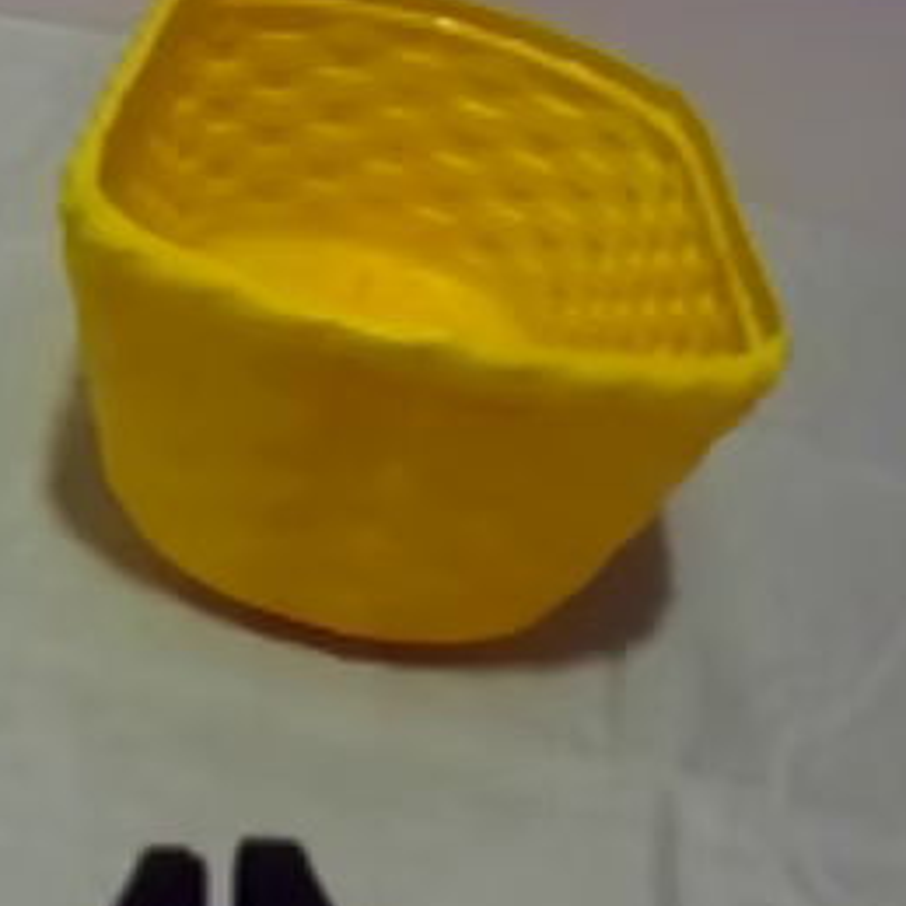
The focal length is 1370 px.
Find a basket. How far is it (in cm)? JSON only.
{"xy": [435, 337], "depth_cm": 27.3}
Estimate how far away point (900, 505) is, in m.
0.462
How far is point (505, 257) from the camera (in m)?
0.473
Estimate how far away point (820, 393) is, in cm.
49.9
